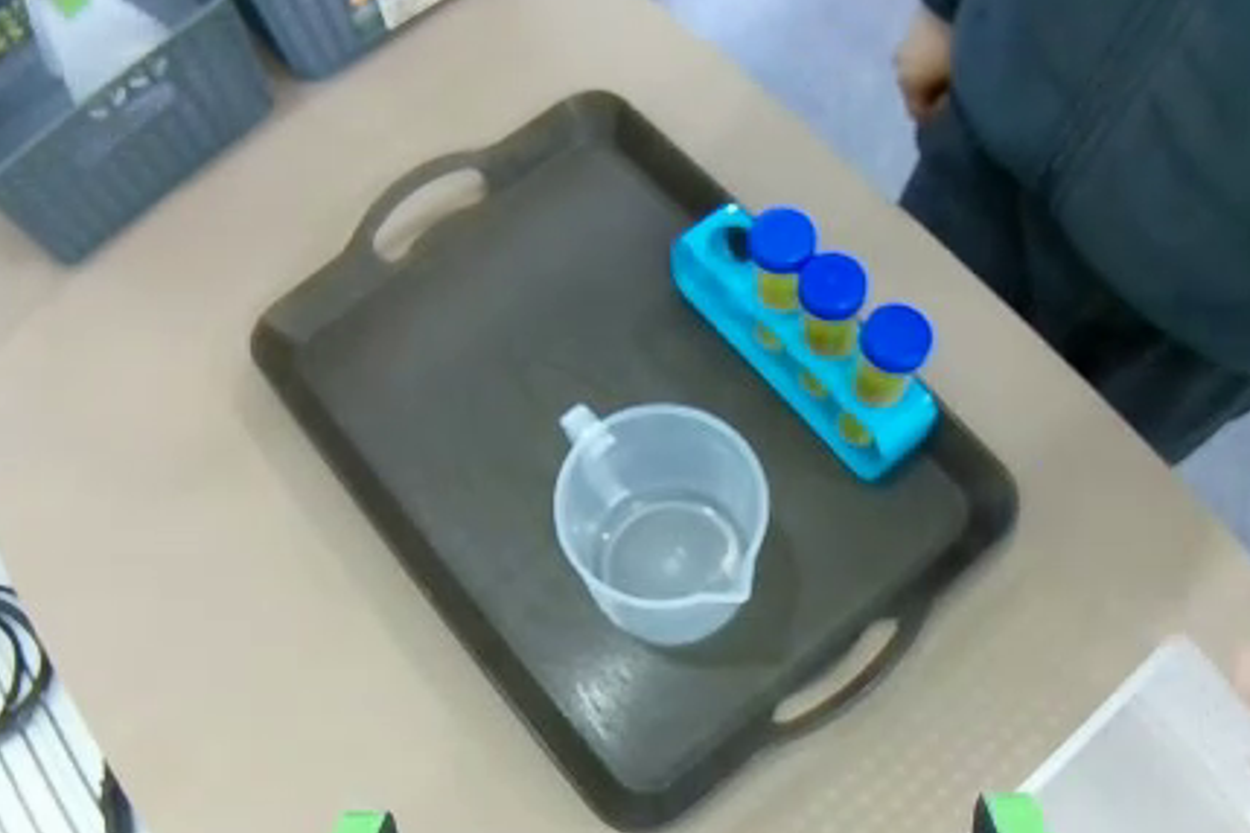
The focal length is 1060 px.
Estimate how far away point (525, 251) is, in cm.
64.4
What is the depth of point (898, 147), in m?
1.715
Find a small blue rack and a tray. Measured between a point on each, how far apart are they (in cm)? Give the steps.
Small blue rack: pixel (718, 281), depth ≈ 57.5 cm
Tray: pixel (432, 362), depth ≈ 62.4 cm
Offset across the image ≈ 17.4 cm
Depth offset = 62.4 - 57.5 = 4.9 cm
Distance = √(offset across the image² + depth offset²) = √(17.4² + 4.9²) = 18.1 cm
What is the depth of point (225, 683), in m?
0.573
